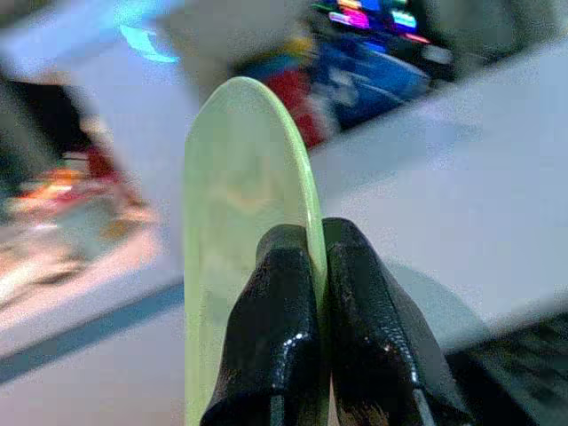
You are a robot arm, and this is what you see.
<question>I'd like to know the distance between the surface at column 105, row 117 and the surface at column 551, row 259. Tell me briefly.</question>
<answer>~392 mm</answer>
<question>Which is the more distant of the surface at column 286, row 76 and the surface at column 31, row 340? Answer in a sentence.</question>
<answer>The surface at column 286, row 76 sits farther back.</answer>
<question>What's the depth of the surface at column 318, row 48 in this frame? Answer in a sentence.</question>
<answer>That's 1000 mm.</answer>
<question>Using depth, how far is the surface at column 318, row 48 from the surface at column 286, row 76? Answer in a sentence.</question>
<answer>It comes to 171 mm.</answer>
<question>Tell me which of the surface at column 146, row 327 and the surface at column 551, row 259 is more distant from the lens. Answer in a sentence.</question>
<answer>The surface at column 146, row 327 lies farther out.</answer>
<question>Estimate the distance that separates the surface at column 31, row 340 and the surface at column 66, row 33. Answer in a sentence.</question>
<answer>My estimate is 342 mm.</answer>
